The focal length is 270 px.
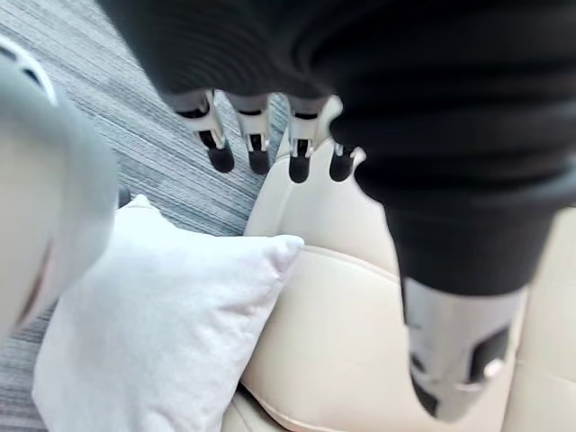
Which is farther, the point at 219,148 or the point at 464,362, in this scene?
the point at 219,148

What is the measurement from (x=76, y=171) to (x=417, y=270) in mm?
216

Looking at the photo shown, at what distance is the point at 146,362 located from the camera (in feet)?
0.812

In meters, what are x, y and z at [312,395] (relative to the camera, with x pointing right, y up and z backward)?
(0.019, -0.176, -0.280)

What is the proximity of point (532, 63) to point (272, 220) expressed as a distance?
42.8 cm

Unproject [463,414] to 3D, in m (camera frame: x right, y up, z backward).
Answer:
(0.048, -0.053, -0.076)

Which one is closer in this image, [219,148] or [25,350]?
[219,148]

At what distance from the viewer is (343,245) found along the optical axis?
31.9 cm

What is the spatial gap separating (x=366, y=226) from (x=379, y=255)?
0.120 ft

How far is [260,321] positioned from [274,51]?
269 millimetres

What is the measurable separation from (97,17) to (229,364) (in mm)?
622

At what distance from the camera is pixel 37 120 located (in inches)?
5.71

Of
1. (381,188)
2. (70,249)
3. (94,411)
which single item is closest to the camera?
(381,188)

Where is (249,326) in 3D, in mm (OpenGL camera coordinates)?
(-45, -102, -273)

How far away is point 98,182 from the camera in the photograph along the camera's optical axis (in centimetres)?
21.5

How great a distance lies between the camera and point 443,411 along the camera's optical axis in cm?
7.6

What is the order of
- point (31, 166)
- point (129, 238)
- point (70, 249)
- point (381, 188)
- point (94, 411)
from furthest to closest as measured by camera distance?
point (129, 238)
point (94, 411)
point (70, 249)
point (31, 166)
point (381, 188)

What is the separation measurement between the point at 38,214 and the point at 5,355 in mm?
456

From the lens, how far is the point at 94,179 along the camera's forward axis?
0.677 feet

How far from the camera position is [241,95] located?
3.21 inches

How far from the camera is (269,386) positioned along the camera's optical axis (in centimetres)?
29.0

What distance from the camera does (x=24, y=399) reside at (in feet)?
1.410

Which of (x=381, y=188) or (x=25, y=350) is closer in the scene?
(x=381, y=188)
